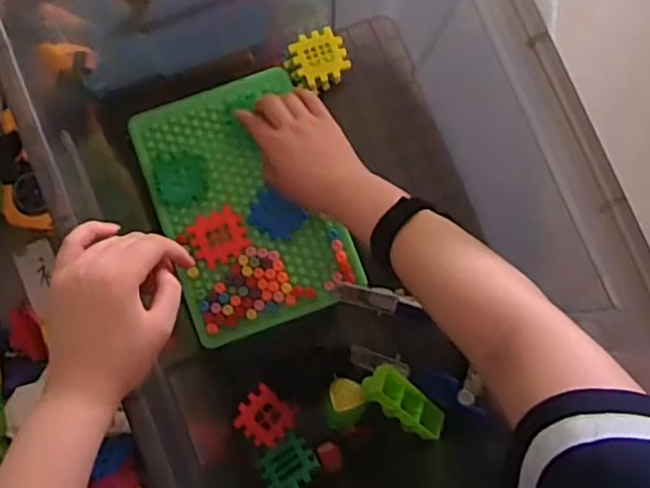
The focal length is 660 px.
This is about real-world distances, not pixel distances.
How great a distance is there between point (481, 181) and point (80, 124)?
392 mm

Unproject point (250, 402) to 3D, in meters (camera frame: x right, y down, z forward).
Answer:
(-0.071, 0.151, 0.625)

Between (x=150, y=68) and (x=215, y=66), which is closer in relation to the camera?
(x=150, y=68)

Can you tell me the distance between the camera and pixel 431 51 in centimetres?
64.5

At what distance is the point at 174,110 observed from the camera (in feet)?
2.180

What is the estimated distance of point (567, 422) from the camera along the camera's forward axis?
1.138 feet

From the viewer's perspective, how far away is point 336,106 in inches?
27.29

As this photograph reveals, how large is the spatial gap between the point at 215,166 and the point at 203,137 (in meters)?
0.033

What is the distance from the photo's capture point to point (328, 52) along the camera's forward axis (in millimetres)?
666

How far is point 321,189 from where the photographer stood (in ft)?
1.865

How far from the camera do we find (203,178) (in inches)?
25.71

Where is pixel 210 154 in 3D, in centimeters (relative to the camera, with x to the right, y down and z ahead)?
(-11.5, -9.0, 65.8)

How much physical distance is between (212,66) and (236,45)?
0.117 ft

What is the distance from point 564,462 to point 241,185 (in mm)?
404

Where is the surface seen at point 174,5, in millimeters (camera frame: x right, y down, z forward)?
(-139, -221, 609)

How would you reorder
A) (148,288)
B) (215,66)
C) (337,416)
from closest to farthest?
1. (148,288)
2. (337,416)
3. (215,66)

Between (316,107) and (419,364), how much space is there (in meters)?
0.267

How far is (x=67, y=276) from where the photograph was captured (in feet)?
1.313

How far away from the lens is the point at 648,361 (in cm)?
47.1

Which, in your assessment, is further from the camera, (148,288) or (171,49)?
(171,49)

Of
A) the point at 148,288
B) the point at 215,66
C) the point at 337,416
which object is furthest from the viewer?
the point at 215,66

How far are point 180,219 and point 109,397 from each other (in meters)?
0.279

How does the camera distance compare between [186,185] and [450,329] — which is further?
[186,185]
